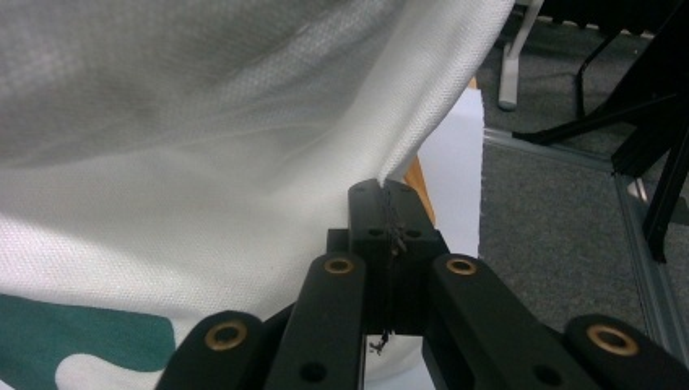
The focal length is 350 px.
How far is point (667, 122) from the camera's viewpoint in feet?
3.437

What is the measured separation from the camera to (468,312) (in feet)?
0.191

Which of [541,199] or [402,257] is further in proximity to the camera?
[541,199]

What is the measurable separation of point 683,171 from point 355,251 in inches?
52.35

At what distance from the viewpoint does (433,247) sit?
80 mm

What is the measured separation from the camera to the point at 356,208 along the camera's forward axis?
0.313 feet

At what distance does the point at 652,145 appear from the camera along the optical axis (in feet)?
3.647

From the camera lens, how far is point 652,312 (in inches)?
36.00

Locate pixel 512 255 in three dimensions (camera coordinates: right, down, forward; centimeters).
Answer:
(48.0, 17.5, 100.2)

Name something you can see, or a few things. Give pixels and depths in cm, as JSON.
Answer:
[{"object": "fabric", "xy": [390, 174], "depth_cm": 12.8}]

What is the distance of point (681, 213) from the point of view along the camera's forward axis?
3.668ft

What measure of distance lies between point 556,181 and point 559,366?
4.359 feet

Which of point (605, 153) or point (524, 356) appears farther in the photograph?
point (605, 153)

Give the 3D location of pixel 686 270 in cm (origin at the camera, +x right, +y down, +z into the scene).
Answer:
(96.8, 21.6, 99.4)

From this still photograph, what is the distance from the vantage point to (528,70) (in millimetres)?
1590

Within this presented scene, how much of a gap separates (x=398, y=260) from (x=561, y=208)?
4.059 ft

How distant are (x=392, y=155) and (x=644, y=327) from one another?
1.128 metres

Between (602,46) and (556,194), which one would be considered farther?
(602,46)
